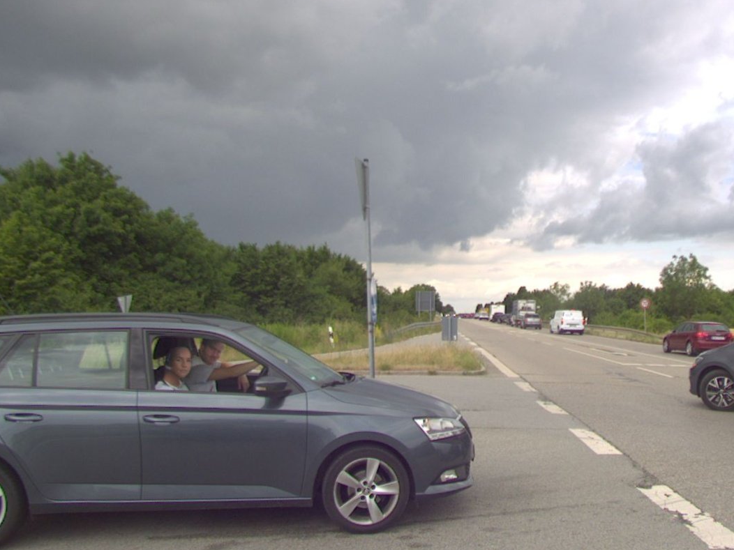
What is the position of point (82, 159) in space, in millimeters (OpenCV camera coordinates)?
(-14730, -5842, 39297)

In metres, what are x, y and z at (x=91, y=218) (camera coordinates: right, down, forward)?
(-13.15, -2.60, 35.97)

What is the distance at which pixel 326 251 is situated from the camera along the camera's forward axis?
60593 millimetres

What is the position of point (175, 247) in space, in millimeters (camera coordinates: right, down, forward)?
(-10163, -1394, 39418)

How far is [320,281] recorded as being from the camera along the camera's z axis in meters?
48.2

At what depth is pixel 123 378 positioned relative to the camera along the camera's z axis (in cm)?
476

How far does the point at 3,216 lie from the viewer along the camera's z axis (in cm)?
3720

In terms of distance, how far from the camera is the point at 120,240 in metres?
37.0

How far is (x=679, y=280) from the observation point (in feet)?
169

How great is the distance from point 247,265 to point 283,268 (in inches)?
96.2

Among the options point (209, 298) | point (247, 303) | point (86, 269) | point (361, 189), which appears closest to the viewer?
point (361, 189)

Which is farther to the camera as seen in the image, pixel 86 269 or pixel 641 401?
pixel 86 269

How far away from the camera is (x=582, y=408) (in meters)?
10.6

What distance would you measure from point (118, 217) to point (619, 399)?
31.7m

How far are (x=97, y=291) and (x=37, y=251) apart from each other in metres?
3.32

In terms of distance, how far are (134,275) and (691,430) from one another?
109ft

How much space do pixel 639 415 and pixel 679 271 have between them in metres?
47.0

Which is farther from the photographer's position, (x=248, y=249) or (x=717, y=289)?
(x=717, y=289)

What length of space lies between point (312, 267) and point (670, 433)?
169 ft

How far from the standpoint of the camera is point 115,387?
4.66 m

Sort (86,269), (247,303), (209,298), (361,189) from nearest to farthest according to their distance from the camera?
1. (361,189)
2. (86,269)
3. (209,298)
4. (247,303)

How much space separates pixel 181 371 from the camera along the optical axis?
512 cm

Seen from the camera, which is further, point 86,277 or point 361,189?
point 86,277
